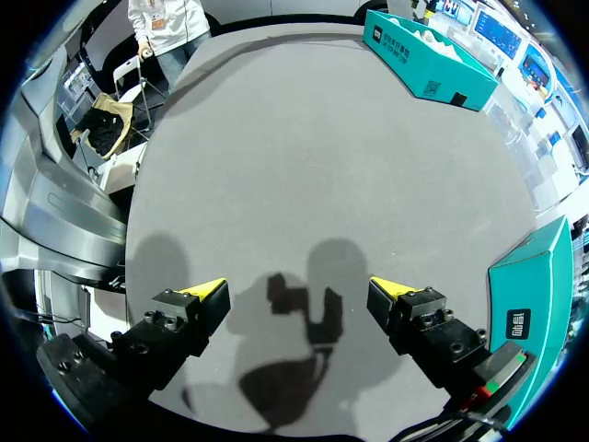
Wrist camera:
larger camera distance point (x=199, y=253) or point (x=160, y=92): point (x=160, y=92)
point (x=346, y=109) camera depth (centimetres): 32
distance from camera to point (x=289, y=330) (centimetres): 20
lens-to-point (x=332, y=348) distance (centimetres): 19
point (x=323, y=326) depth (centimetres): 20
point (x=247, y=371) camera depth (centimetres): 18
